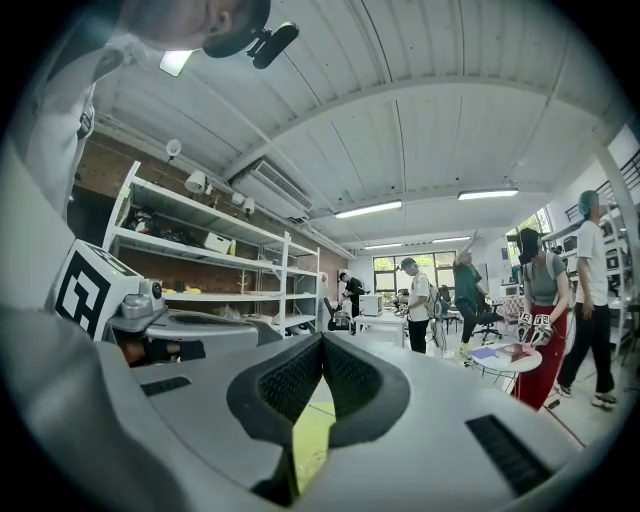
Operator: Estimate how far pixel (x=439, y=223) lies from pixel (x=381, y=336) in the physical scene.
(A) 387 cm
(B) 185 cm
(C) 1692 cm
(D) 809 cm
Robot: (A)
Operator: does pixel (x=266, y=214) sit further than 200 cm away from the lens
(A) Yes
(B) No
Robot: (A)
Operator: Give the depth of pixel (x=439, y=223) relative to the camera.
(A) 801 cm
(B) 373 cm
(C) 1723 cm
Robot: (B)
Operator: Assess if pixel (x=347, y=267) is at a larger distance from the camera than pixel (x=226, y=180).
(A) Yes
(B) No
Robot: (A)
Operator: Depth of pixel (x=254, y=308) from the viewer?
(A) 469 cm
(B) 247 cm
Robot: (B)
